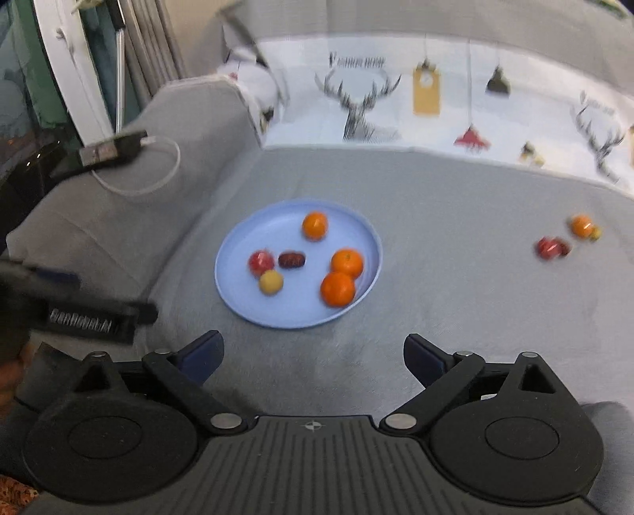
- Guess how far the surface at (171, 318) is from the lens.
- 341 mm.
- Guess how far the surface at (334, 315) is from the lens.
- 293 mm.
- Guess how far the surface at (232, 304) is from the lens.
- 313 mm.
